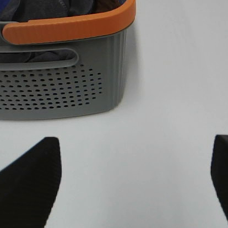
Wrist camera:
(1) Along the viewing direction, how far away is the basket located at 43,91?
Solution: About 365 millimetres from the camera.
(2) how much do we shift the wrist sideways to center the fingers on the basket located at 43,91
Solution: From here, 120 millimetres to the left.
